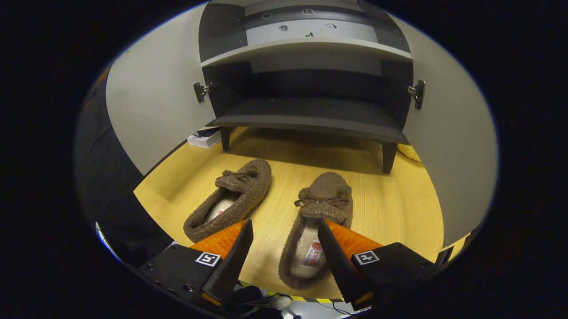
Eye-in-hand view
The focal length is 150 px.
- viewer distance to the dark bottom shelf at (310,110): 313 mm
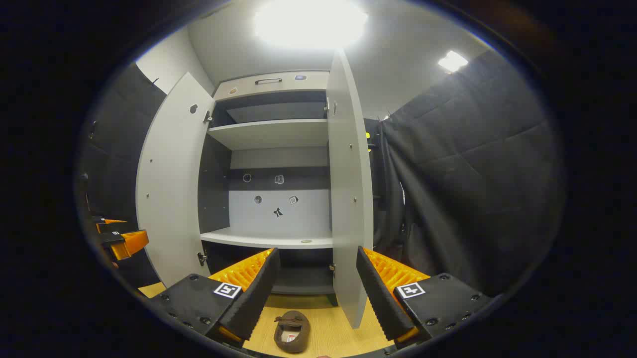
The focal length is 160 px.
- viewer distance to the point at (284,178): 756 mm
